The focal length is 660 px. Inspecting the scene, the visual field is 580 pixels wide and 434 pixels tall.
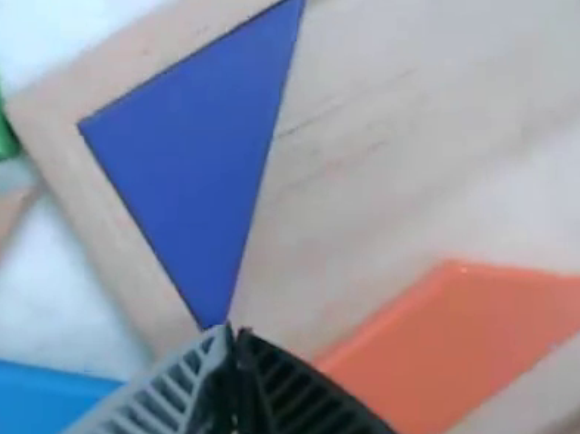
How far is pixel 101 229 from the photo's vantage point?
0.124m

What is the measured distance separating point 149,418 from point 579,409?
8.9cm

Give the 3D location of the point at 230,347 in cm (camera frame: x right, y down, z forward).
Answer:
(-1.0, 2.3, 11.6)

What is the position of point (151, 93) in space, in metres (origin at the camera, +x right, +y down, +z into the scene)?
(-0.025, -0.022, 0.121)

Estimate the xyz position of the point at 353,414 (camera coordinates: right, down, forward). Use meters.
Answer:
(0.009, 0.029, 0.097)

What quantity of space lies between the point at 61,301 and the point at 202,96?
0.050 meters

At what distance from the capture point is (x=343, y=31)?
0.417ft

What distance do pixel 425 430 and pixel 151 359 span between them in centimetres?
5.7

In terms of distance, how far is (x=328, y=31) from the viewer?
0.417 feet

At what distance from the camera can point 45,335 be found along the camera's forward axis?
5.22 inches

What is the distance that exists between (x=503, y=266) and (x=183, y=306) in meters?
0.063

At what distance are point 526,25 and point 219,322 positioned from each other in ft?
0.264

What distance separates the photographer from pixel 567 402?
0.135m

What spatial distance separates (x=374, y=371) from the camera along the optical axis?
0.132m

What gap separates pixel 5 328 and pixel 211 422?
0.054 meters

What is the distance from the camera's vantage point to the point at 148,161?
0.402ft

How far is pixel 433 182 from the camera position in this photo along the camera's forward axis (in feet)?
0.429

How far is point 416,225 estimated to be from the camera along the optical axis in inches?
5.18
